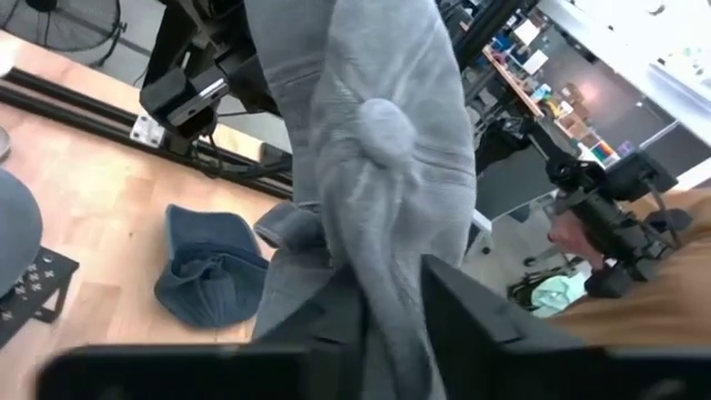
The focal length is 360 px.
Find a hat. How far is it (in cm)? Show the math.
Location: (211, 281)
Edges: (203, 327), (221, 214)
Size in pixels = sqrt((221 - 203)^2 + (327 - 214)^2) = 114 px
Physical size: about 19.8 cm
Distance = focal length * physical size / size in pixels = 360 * 19.8 / 114 = 62.5 cm
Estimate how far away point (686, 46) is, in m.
4.404
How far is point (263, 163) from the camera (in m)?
0.848
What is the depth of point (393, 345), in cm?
9.1
